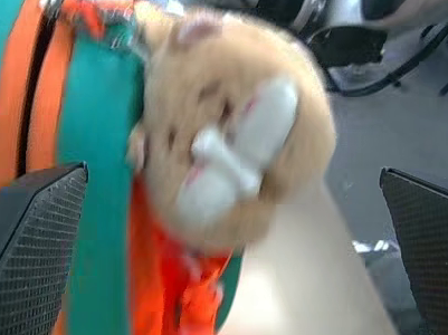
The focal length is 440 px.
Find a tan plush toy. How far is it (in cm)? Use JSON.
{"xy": [232, 133], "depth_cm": 15.6}
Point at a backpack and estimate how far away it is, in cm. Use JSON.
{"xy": [37, 92], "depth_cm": 15.3}
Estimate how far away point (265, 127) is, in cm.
15.4
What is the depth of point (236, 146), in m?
0.156
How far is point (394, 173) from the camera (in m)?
0.101
